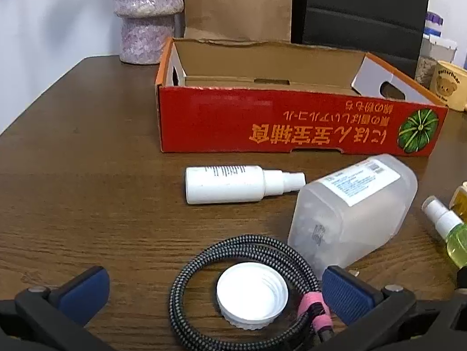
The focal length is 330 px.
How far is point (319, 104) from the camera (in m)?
0.303
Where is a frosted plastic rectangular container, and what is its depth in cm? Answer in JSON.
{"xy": [353, 209], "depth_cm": 17.8}
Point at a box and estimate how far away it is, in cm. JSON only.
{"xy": [224, 96], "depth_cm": 29.2}
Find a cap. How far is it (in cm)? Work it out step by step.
Location: (251, 293)
Edges: (216, 295), (288, 295)
Span in the image = 288 - 216 = 72 px
Real span: about 4.1 cm
Depth = focal length * real span / span in the image = 330 * 4.1 / 72 = 18.8 cm
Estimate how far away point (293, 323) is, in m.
0.183
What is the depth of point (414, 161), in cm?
34.5
